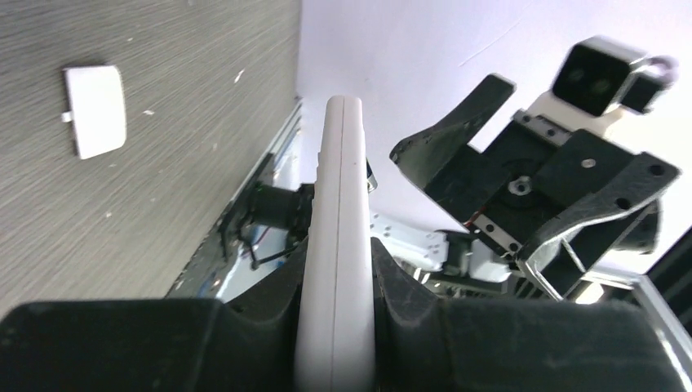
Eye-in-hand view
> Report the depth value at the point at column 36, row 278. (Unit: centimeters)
18.7 centimeters.
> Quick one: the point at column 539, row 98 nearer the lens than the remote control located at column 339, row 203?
Nope.
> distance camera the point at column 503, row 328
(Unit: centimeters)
3.3 centimeters.
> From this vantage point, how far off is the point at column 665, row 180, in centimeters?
19.6 centimeters.
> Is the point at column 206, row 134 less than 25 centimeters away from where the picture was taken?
Nope.
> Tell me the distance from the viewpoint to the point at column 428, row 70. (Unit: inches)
26.7 inches.
